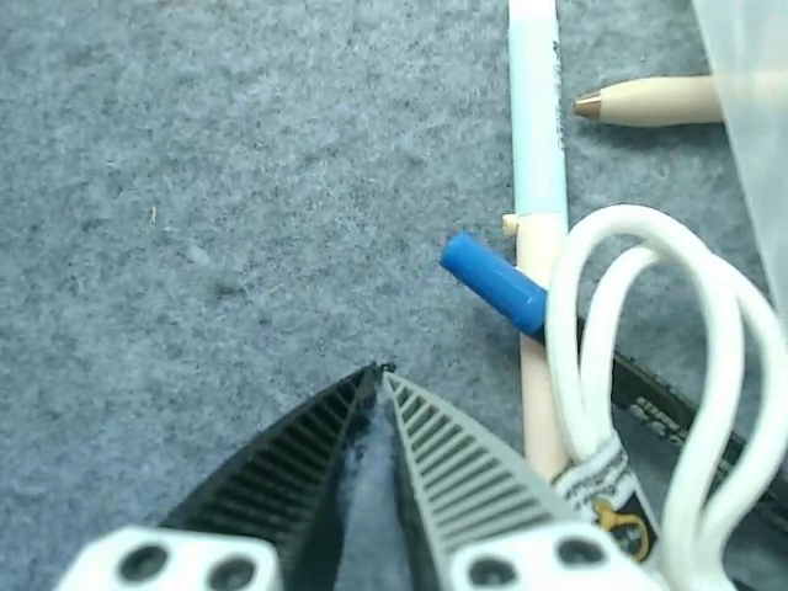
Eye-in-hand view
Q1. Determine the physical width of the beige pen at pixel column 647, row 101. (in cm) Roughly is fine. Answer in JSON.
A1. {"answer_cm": 1}

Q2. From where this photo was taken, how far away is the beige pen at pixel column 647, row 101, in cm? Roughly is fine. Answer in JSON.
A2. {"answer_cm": 13}

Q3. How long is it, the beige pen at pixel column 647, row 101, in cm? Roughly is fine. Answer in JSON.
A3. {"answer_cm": 3}

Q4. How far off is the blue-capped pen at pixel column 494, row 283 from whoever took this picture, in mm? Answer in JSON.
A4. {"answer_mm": 119}

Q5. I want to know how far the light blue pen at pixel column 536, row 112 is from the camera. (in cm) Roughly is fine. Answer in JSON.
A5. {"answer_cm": 13}

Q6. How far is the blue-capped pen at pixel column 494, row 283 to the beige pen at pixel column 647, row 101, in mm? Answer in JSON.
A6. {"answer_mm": 59}

